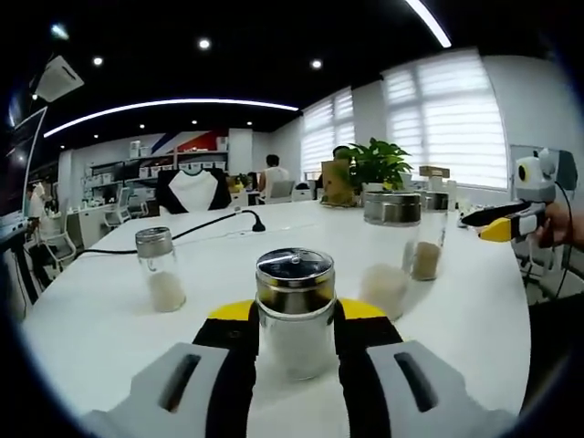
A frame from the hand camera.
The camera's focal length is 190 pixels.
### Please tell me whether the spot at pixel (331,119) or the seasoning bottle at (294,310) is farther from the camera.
spot at pixel (331,119)

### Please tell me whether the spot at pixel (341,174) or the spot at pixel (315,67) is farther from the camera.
spot at pixel (315,67)

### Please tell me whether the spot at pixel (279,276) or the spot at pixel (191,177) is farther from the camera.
spot at pixel (191,177)

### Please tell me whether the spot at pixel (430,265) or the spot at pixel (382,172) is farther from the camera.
spot at pixel (382,172)

